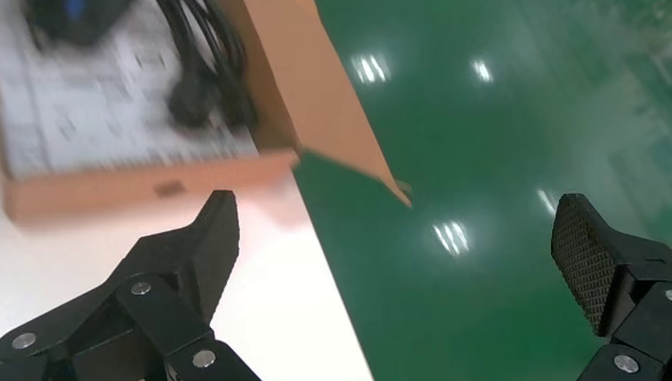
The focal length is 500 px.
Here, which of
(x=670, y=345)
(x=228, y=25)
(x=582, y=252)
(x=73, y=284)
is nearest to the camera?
(x=670, y=345)

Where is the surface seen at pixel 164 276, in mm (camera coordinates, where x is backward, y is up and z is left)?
(-108, -18, 36)

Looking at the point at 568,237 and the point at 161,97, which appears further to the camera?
the point at 161,97

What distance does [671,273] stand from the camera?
10.5cm

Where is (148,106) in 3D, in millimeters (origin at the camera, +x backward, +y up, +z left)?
(-367, 60, 134)

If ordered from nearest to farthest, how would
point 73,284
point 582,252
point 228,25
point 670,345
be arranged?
point 670,345, point 582,252, point 73,284, point 228,25

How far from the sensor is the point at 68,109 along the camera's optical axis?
0.340 metres

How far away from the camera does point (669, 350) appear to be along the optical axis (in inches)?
3.22

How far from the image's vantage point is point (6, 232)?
0.298m

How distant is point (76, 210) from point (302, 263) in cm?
15.2

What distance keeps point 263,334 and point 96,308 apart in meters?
0.253

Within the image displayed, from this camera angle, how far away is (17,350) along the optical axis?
9.0cm

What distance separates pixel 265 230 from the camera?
37.3cm

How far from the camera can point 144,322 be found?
0.093 meters

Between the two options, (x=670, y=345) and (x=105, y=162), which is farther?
(x=105, y=162)

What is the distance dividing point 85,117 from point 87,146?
0.86 inches

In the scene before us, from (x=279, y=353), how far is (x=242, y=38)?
24.8 cm

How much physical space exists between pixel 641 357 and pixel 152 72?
1.214 feet

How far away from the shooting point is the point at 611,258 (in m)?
0.113

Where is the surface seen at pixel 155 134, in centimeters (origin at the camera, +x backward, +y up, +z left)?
(-36.1, 3.9, 12.7)

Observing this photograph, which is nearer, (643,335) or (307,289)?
(643,335)

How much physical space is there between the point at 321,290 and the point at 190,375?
11.71 inches

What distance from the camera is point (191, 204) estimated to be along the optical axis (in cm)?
35.3
